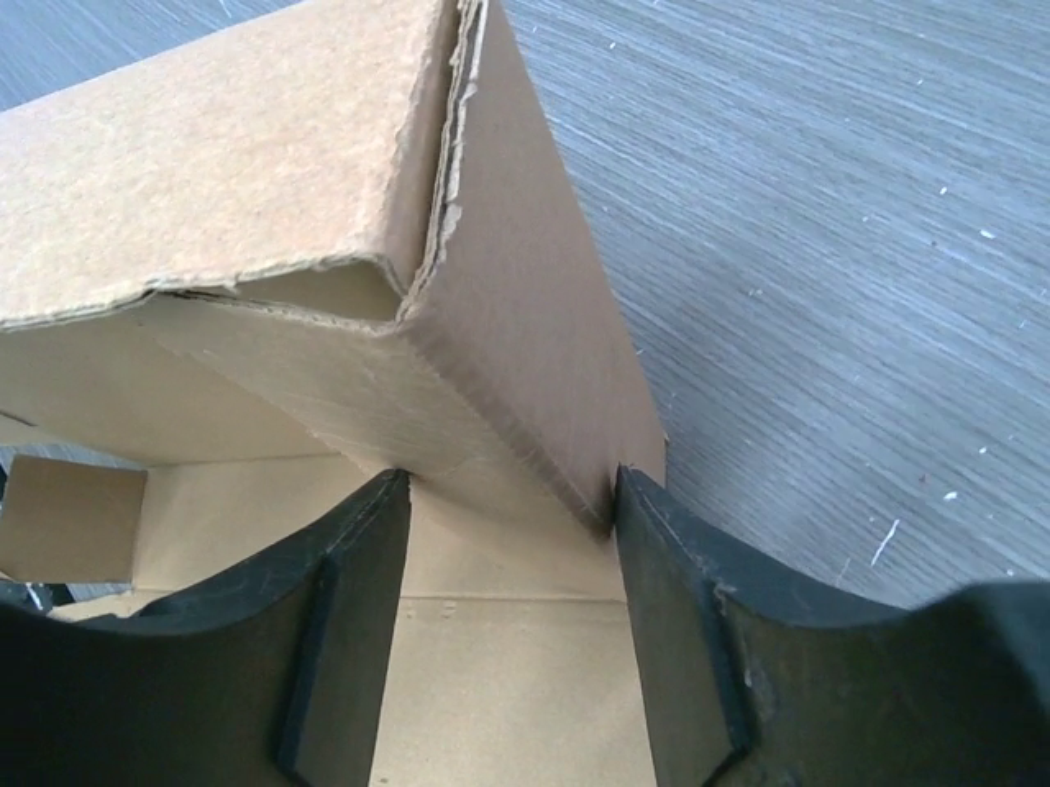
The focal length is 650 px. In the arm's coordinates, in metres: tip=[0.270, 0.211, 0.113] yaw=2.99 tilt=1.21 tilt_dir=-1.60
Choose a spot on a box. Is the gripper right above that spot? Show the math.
Box: at (297, 238)
Going straight down, the gripper lands at: (506, 478)
Gap right in the image ≈ 0.001 m
Gap up in the image ≈ 0.014 m
Image right, in the arm's axes = (cos(yaw), sin(yaw)) = (cos(2.99), sin(2.99)) = (-0.989, 0.151)
Image up, in the arm's axes = (-sin(yaw), cos(yaw)) = (-0.151, -0.989)
Move = gap right × image right + gap up × image up = 0.001 × (-0.989, 0.151) + 0.014 × (-0.151, -0.989) = (-0.003, -0.014) m
New position = tip + move = (0.270, 0.211) + (-0.003, -0.014) = (0.267, 0.197) m
Distance to move = √((-0.003)² + (-0.014)²) = 0.014 m
Lined up (within 0.02 m)? 0.014 < 0.02, so yes
